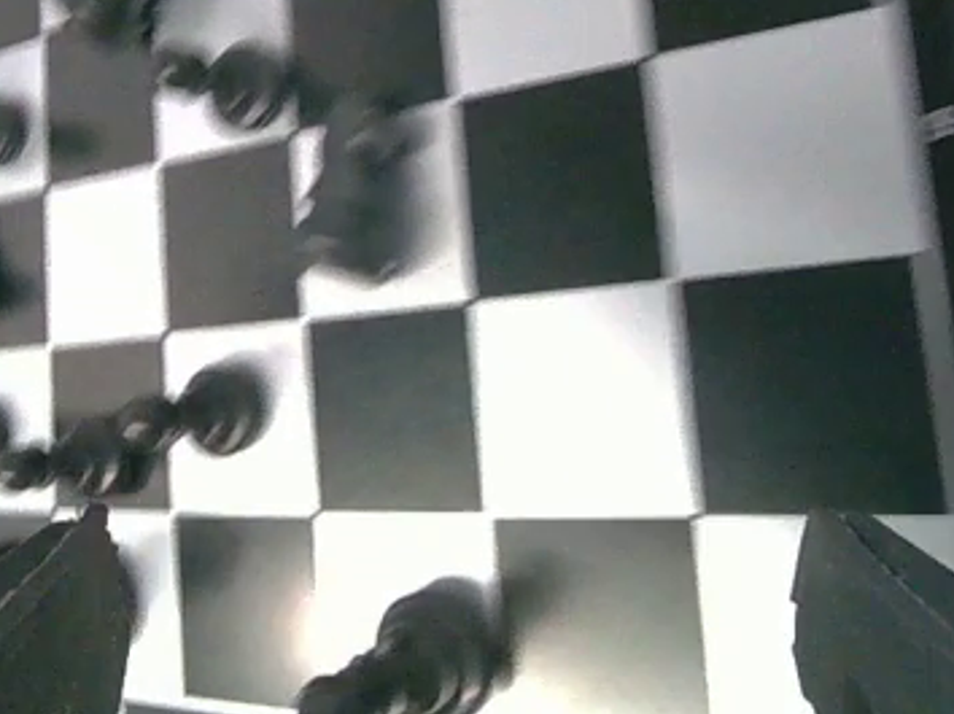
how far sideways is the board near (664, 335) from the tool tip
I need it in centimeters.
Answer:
right by 2.9 centimeters
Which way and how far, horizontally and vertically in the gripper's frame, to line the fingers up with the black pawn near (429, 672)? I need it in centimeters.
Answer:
left by 0.3 centimeters and down by 5.1 centimeters
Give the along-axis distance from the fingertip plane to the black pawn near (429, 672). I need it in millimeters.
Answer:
roughly 32 millimeters
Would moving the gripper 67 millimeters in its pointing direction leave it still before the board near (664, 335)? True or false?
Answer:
false
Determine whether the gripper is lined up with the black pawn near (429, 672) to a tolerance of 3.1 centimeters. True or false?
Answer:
false
